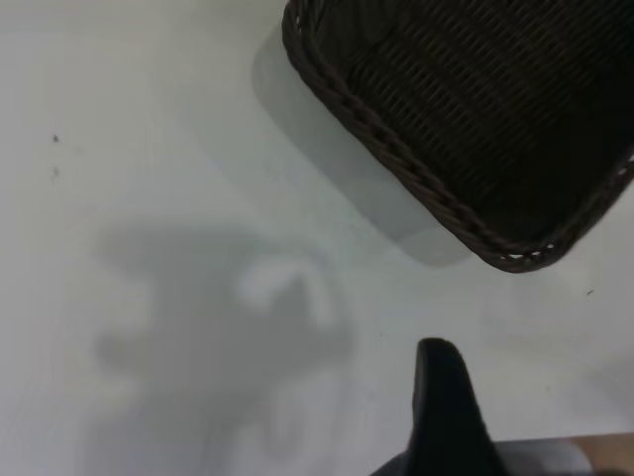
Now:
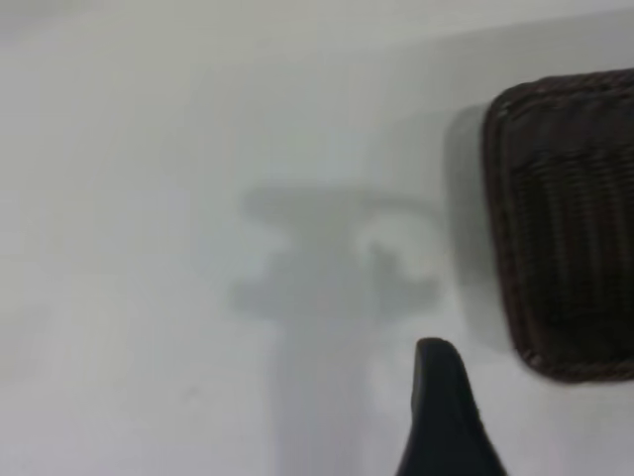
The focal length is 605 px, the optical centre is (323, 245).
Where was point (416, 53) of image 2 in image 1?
out of view
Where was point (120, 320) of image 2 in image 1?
out of view
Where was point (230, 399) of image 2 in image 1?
[118, 144]
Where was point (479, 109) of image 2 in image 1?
out of view
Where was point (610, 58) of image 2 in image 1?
out of view
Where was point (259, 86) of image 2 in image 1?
out of view
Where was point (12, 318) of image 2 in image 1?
out of view
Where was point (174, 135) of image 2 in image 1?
out of view
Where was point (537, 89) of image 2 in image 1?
out of view
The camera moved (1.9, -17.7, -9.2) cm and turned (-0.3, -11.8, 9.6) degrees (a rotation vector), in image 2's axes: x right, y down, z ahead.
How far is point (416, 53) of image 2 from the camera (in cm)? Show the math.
Same point in image 1: out of view, so can't triangulate
Depth by eye ≈ 49.7 cm
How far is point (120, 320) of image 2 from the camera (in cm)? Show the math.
Same point in image 1: out of view, so can't triangulate
Depth by eye ≈ 50.4 cm
